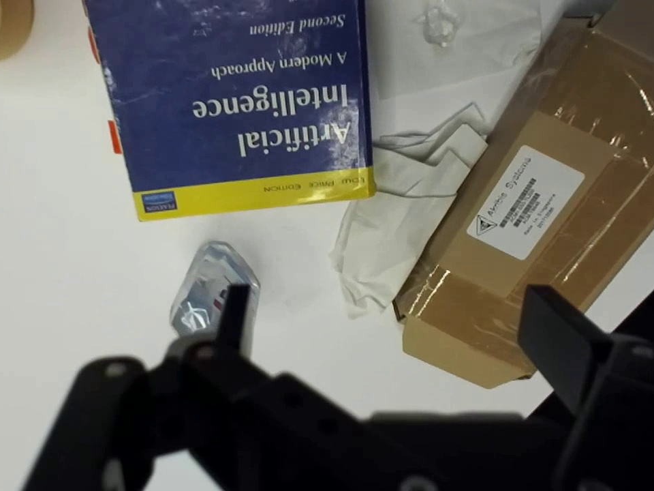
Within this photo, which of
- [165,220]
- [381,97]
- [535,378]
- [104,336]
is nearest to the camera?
[381,97]

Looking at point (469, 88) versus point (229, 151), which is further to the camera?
point (469, 88)

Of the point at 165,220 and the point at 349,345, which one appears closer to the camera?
the point at 165,220

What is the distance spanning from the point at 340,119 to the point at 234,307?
248mm

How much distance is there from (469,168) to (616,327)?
0.260 meters

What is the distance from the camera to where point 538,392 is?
0.526m

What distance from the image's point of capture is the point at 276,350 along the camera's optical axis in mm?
496

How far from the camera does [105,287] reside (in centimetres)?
45.5

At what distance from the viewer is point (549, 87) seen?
0.354 m

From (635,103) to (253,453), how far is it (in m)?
0.369

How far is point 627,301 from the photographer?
486mm

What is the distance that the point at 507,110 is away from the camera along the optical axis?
39.9cm

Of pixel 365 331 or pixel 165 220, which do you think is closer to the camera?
pixel 165 220

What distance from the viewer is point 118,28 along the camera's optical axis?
0.326 m

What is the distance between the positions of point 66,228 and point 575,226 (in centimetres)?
41.8

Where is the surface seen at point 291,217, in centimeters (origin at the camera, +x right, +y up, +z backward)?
(-3.1, 2.4, -43.5)

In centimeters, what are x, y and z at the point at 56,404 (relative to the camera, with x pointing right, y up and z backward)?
(-28.8, -16.9, -51.2)

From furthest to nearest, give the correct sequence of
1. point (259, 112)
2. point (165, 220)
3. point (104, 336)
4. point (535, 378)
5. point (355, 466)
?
point (535, 378)
point (104, 336)
point (165, 220)
point (259, 112)
point (355, 466)

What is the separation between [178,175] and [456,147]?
0.726ft

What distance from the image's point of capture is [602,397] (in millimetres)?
96

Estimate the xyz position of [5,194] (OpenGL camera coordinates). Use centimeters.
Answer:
(-27.6, 4.4, -41.1)

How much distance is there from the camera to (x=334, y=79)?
13.66 inches

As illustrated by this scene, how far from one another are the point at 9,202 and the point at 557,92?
1.446ft
